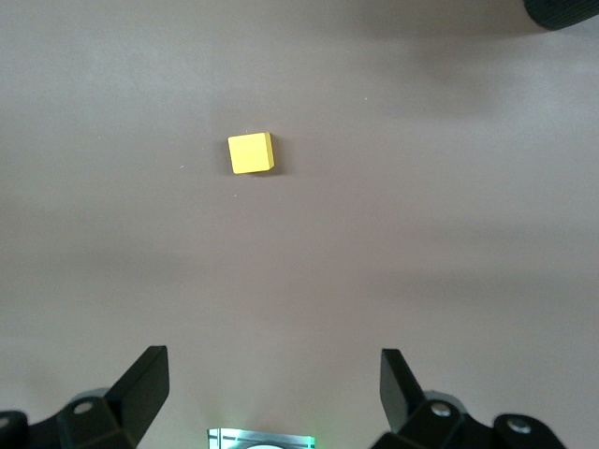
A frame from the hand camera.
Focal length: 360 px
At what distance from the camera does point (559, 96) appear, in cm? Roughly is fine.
48 centimetres
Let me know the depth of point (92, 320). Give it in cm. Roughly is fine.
62 centimetres
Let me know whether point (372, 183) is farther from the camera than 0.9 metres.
no
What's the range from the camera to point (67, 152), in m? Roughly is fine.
0.55 metres
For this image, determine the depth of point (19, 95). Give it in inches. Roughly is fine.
21 inches
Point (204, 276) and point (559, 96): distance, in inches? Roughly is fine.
23 inches
